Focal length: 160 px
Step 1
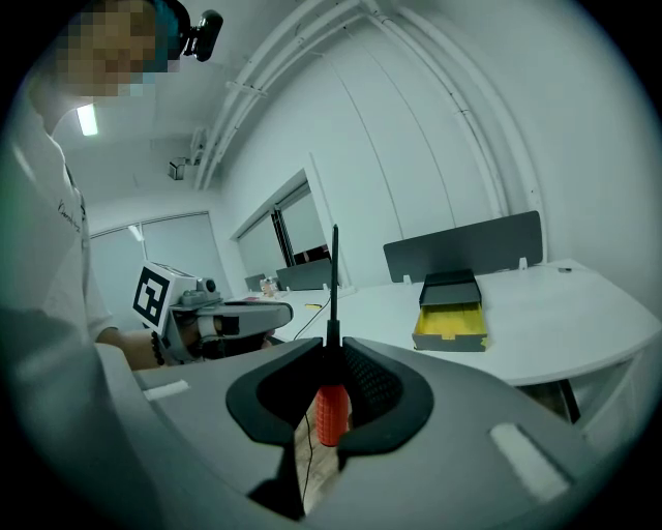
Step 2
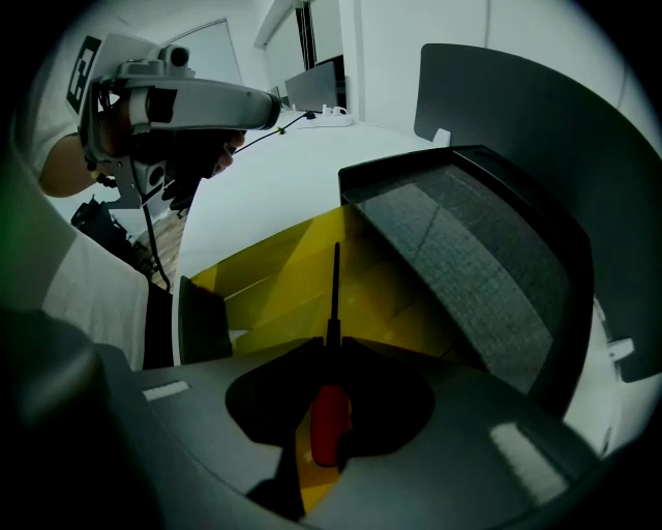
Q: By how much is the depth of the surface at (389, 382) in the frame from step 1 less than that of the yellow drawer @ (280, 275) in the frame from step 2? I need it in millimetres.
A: 92 millimeters.
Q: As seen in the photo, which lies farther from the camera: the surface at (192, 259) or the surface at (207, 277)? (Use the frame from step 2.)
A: The surface at (192, 259).
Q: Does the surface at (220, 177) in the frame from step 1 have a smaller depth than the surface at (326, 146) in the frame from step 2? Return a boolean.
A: False
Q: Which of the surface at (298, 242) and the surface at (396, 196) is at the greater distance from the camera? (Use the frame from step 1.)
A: The surface at (298, 242).
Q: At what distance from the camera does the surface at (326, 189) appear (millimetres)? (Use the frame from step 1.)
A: 1122 millimeters.
